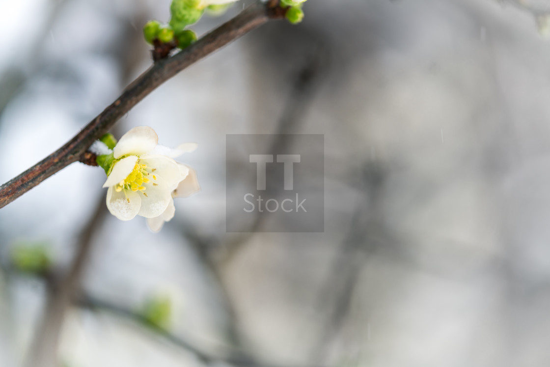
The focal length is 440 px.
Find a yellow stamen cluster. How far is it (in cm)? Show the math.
Location: (136, 179)
Edge pixels: (117, 191), (155, 168)
Size in pixels = √((155 − 117)² + (191 − 168)²) = 44 px
Physical size ≈ 1.6 cm
Distance = focal length × physical size ÷ size in pixels = 440 × 1.6 ÷ 44 = 16.0 cm
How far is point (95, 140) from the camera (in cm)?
13.5
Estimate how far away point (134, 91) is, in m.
0.133
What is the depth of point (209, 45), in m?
0.138
